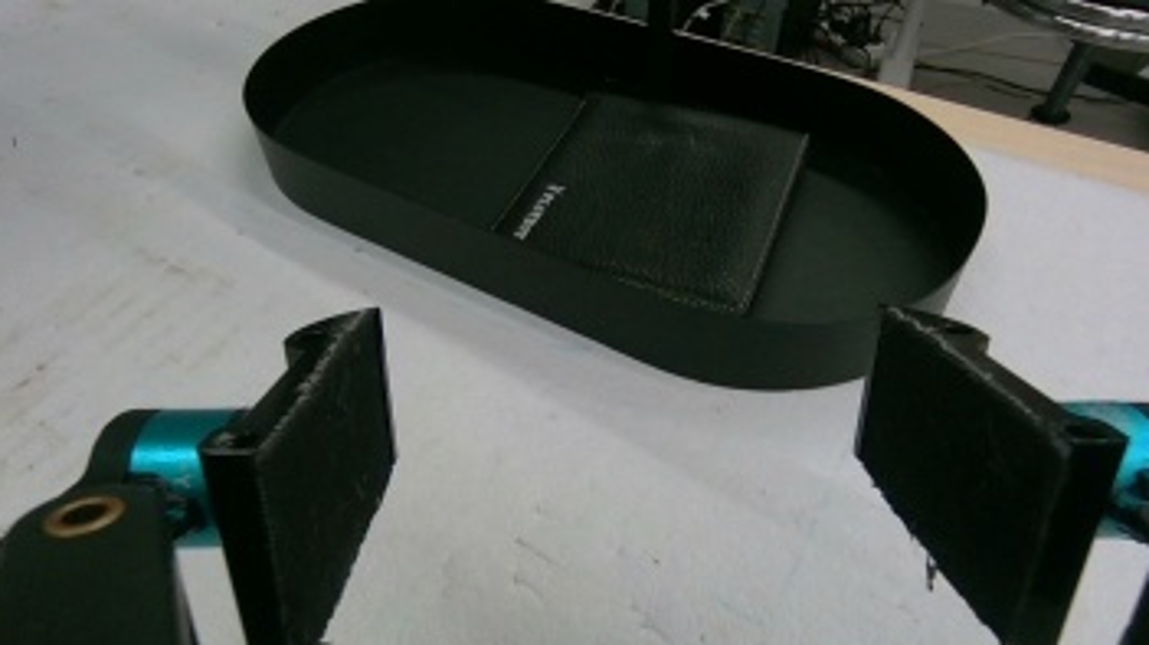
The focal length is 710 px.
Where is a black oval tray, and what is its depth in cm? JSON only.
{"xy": [417, 96], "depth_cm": 33.5}
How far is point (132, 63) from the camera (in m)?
0.363
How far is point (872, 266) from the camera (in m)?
0.255
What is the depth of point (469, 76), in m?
0.345
